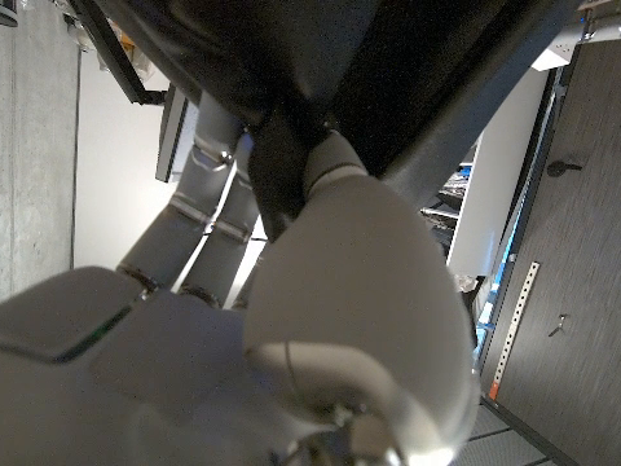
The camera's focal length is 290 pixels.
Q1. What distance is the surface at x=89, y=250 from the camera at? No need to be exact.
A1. 2.0 metres.

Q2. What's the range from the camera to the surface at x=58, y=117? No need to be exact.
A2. 1.5 metres.

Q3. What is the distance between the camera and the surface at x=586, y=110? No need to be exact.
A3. 1.7 metres.

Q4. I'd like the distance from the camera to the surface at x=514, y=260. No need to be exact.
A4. 2.0 metres.

